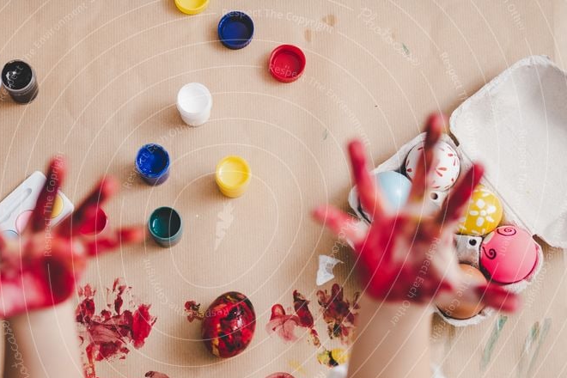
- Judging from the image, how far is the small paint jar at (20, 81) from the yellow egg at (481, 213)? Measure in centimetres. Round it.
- Somewhere around 41 centimetres.
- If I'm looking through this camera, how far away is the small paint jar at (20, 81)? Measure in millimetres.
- About 705 millimetres.
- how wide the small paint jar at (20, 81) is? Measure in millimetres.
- About 29 millimetres across.
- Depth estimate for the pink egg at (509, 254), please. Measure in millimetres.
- Its depth is about 656 millimetres.
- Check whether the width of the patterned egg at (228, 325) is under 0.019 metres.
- no
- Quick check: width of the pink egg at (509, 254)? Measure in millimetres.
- Somewhere near 46 millimetres.
